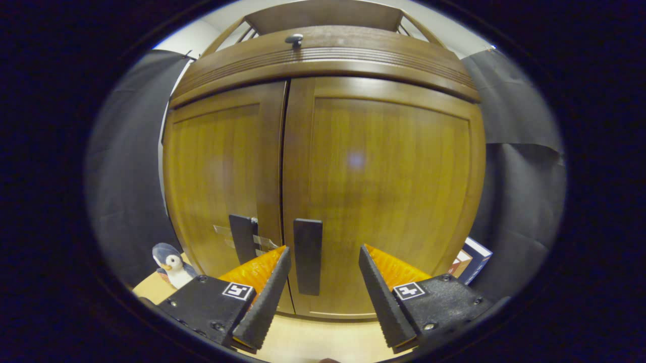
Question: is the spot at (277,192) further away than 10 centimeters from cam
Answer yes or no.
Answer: Yes

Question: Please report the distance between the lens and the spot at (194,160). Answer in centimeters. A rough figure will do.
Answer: 19

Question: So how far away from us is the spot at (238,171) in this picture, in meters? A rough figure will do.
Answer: 0.19

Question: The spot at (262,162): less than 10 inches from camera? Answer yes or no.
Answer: Yes

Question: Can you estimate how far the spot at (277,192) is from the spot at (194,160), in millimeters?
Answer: 156

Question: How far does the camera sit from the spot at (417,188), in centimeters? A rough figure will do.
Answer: 17

